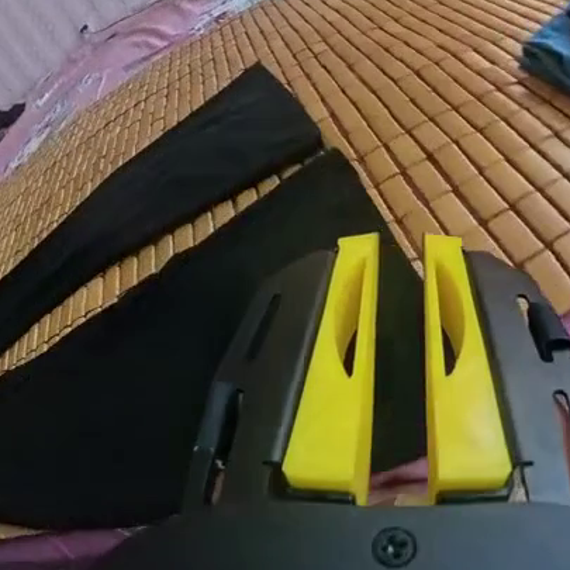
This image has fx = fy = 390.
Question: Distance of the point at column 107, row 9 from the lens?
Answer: 59.3 inches.

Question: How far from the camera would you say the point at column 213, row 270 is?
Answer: 13.4 inches.

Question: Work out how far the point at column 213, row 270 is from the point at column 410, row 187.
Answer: 7.0 inches.

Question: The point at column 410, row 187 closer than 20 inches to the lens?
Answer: Yes.

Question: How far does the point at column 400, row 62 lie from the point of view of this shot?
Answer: 14.7 inches.

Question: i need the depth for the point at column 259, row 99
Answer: 17.9 inches.

